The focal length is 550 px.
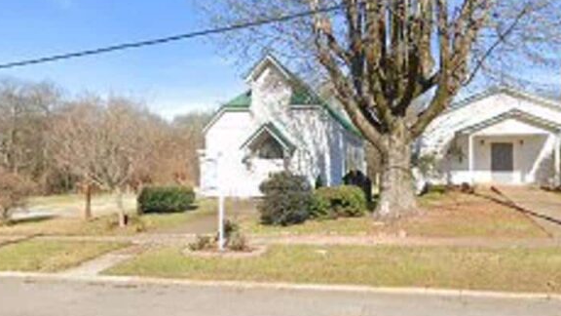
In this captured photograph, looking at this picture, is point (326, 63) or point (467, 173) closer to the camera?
point (326, 63)

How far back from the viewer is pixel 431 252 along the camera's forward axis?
10.4 m

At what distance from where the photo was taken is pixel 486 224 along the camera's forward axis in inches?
553

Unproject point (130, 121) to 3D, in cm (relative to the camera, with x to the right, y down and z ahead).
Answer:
(-570, -138, 2086)

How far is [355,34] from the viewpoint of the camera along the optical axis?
14503 millimetres

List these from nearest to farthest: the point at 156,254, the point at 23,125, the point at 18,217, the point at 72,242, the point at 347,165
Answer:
the point at 156,254
the point at 72,242
the point at 18,217
the point at 347,165
the point at 23,125

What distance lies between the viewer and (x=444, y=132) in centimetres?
2833

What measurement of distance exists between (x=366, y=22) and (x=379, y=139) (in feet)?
10.6

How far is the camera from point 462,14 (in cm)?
1357

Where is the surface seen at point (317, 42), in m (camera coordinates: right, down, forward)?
(1.02, -3.11, 14.78)

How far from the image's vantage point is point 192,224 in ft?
55.5

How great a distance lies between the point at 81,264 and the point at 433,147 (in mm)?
21313

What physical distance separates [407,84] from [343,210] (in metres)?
4.36

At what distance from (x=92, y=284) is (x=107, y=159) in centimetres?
900

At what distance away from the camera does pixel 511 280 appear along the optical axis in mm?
8102

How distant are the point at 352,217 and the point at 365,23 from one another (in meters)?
5.57

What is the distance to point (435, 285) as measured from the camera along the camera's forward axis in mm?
7956

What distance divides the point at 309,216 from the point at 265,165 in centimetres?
936

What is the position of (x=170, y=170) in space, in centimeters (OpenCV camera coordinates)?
(-705, 79, 3545)

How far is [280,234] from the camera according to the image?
13.4m

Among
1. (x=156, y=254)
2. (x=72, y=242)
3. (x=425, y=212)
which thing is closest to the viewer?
(x=156, y=254)

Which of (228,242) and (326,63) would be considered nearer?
(228,242)

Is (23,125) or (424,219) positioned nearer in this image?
(424,219)
